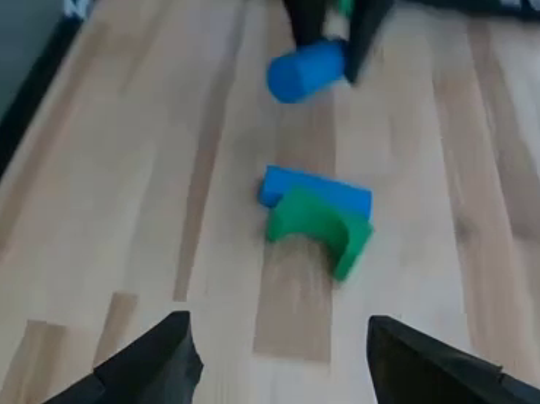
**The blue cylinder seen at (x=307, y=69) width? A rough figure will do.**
28 millimetres

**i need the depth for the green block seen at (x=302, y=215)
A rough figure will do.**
300 millimetres

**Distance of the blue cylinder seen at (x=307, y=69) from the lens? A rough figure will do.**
282 millimetres

